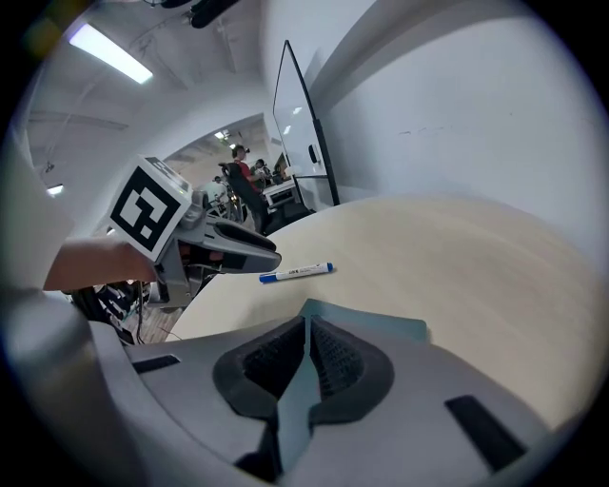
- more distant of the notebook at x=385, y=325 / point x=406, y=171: point x=406, y=171
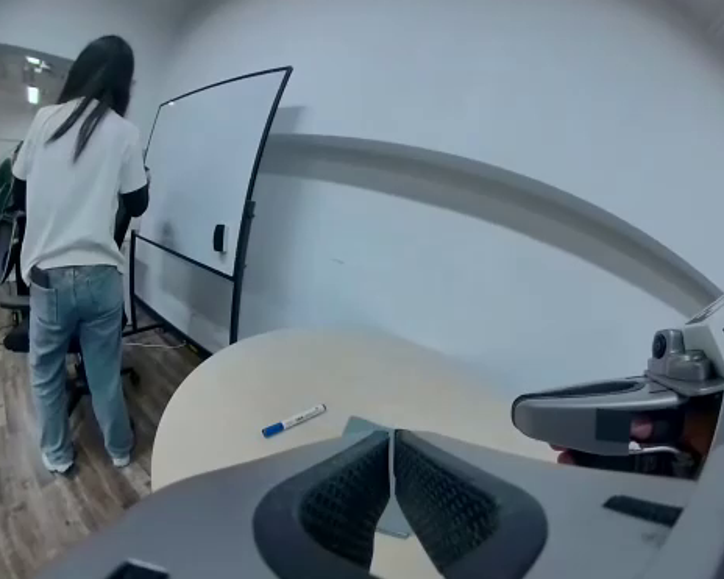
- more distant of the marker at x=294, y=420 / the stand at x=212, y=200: the stand
